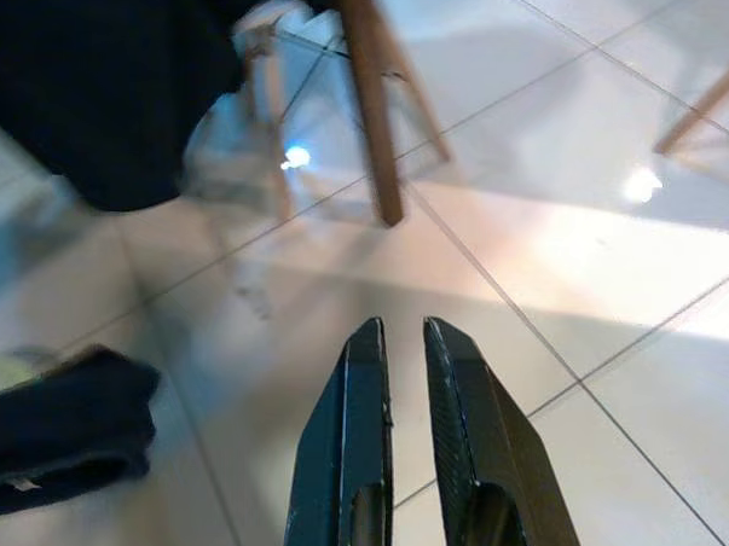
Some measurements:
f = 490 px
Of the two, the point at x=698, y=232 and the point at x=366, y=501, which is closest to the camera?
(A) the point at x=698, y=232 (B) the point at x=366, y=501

B

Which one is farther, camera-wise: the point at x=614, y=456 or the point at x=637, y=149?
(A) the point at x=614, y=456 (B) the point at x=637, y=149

B

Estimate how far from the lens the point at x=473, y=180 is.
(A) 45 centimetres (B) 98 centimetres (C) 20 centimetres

B

